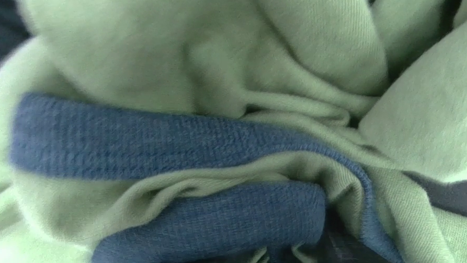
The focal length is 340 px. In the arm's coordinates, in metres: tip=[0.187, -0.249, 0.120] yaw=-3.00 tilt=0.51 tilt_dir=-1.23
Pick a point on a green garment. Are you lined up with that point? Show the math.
Green garment: at (286, 48)
Where the gripper would land: (281, 212)
Offset right in the picture: about 0.004 m
Offset up in the picture: about 0.069 m
Picture right, in the arm's axes = (cos(yaw), sin(yaw)) = (cos(-3.00), sin(-3.00)) = (-0.990, -0.141)
Picture up, in the arm's axes = (-sin(yaw), cos(yaw)) = (0.141, -0.990)
Move = offset right * picture right + offset up * picture up = 0.004 * (-0.990, -0.141) + 0.069 * (0.141, -0.990) = (0.006, -0.069) m
Goal = tip + move = (0.187, -0.249) + (0.006, -0.069) = (0.193, -0.318) m
Distance to move = sqrt(0.006^2 + (-0.069)^2) = 0.069 m
Lined up (within 0.02 m)? 0.069 >= 0.02, so no
